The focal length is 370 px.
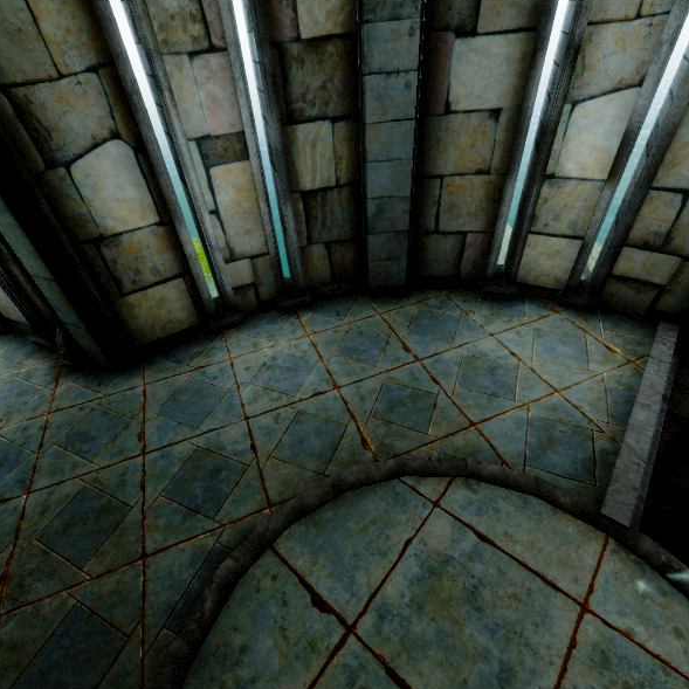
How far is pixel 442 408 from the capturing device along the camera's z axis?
3528 millimetres

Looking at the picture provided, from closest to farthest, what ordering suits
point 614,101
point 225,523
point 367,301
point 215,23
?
point 225,523
point 215,23
point 614,101
point 367,301

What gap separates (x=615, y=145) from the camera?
3.55m

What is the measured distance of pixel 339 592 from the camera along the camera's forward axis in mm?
2429

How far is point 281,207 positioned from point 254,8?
1.71m

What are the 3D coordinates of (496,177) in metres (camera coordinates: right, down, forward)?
(1.61, -1.77, 4.04)

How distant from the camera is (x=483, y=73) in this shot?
3.50 m

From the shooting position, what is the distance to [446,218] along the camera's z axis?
14.4ft

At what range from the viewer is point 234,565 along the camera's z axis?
2.56m

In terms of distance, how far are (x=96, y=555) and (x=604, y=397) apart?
4.43 m

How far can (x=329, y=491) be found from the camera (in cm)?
293

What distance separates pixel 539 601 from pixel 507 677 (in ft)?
1.57

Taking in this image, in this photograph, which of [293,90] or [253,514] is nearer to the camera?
[253,514]

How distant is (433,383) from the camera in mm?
3779

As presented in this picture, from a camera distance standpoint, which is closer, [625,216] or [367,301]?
[625,216]

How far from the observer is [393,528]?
8.93 feet

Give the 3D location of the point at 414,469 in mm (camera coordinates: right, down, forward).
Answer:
(565, 1016, 3039)

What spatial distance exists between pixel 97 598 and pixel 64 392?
2.36m

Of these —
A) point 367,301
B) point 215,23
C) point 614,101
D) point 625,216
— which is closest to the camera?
point 215,23

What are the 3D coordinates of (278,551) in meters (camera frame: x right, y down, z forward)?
(-0.47, 1.47, 2.64)

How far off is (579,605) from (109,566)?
3.13 meters

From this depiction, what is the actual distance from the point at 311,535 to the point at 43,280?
336cm

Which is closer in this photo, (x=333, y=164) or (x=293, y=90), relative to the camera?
(x=293, y=90)
